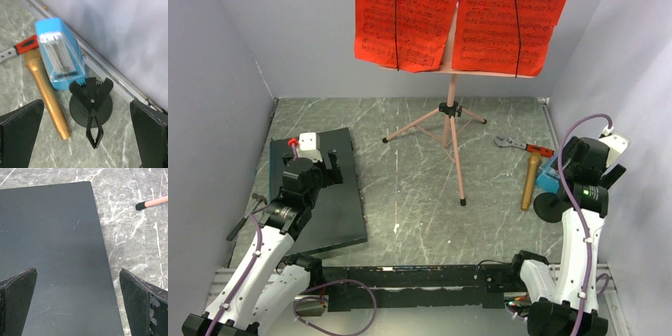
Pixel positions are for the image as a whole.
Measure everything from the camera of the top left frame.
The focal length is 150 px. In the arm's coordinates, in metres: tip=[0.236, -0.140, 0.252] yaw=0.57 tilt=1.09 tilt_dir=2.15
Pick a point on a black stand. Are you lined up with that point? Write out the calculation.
Black stand: pixel (91, 105)
Going straight down, the gripper lands at: (87, 104)
Gap right in the picture ≈ 0.004 m
Gap up in the picture ≈ 0.000 m
Picture right, in the arm's axes = (cos(yaw), sin(yaw)) = (cos(0.57), sin(0.57)) = (0.842, 0.540)
Picture up, in the arm's axes = (-sin(yaw), cos(yaw)) = (-0.540, 0.842)
Move = gap right * picture right + gap up * picture up = 0.004 * (0.842, 0.540) + 0.000 * (-0.540, 0.842) = (0.003, 0.002) m
New position = tip + move = (0.236, -0.140) + (0.003, 0.002) = (0.239, -0.138) m
Length of the move = sqrt(0.003^2 + 0.002^2) = 0.004 m
Lined up (within 0.02 m)? 0.004 < 0.02, so yes
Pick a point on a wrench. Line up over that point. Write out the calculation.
Wrench: pixel (4, 56)
Going straight down, the gripper lands at: (87, 104)
Gap right in the picture ≈ -0.237 m
Gap up in the picture ≈ 0.147 m
Picture right, in the arm's axes = (cos(yaw), sin(yaw)) = (cos(0.57), sin(0.57)) = (0.842, 0.540)
Picture up, in the arm's axes = (-sin(yaw), cos(yaw)) = (-0.540, 0.842)
Move = gap right * picture right + gap up * picture up = -0.237 * (0.842, 0.540) + 0.147 * (-0.540, 0.842) = (-0.279, -0.004) m
New position = tip + move = (0.236, -0.140) + (-0.279, -0.004) = (-0.043, -0.144) m
Length of the move = sqrt((-0.279)^2 + (-0.004)^2) = 0.279 m
Lined up already (within 0.02 m)? 0.279 >= 0.02, so no
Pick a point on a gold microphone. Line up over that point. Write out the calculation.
Gold microphone: pixel (46, 92)
Going straight down, the gripper lands at: (87, 104)
Gap right in the picture ≈ -0.111 m
Gap up in the picture ≈ 0.044 m
Picture right, in the arm's axes = (cos(yaw), sin(yaw)) = (cos(0.57), sin(0.57)) = (0.842, 0.540)
Picture up, in the arm's axes = (-sin(yaw), cos(yaw)) = (-0.540, 0.842)
Move = gap right * picture right + gap up * picture up = -0.111 * (0.842, 0.540) + 0.044 * (-0.540, 0.842) = (-0.117, -0.023) m
New position = tip + move = (0.236, -0.140) + (-0.117, -0.023) = (0.119, -0.163) m
Length of the move = sqrt((-0.117)^2 + (-0.023)^2) = 0.119 m
Lined up already (within 0.02 m)? 0.119 >= 0.02, so no
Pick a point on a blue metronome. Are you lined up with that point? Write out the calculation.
Blue metronome: pixel (60, 58)
Going straight down, the gripper lands at: (87, 104)
Gap right in the picture ≈ -0.054 m
Gap up in the picture ≈ 0.089 m
Picture right, in the arm's axes = (cos(yaw), sin(yaw)) = (cos(0.57), sin(0.57)) = (0.842, 0.540)
Picture up, in the arm's axes = (-sin(yaw), cos(yaw)) = (-0.540, 0.842)
Move = gap right * picture right + gap up * picture up = -0.054 * (0.842, 0.540) + 0.089 * (-0.540, 0.842) = (-0.094, 0.046) m
New position = tip + move = (0.236, -0.140) + (-0.094, 0.046) = (0.142, -0.094) m
Length of the move = sqrt((-0.094)^2 + 0.046^2) = 0.105 m
Lined up (within 0.02 m)? 0.105 >= 0.02, so no
